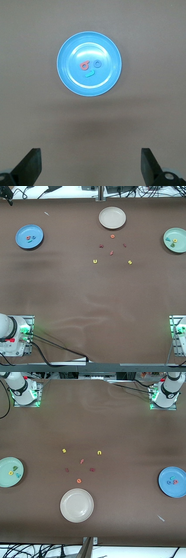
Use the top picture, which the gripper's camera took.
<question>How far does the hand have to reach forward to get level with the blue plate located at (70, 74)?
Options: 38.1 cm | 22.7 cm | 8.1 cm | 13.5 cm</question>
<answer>38.1 cm</answer>
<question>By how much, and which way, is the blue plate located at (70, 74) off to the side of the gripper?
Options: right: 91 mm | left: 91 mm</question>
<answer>left: 91 mm</answer>
